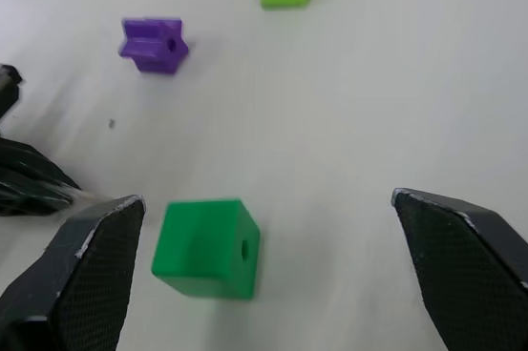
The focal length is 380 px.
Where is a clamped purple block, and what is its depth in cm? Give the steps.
Location: (156, 46)
Edges: (121, 46), (187, 46)
Span in the image = 187 - 121 = 66 px
Physical span ~ 4.1 cm
Distance = focal length * physical span / span in the image = 380 * 4.1 / 66 = 23.6 cm
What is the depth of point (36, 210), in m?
0.182
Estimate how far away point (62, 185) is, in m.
0.184
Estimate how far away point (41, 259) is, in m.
0.066
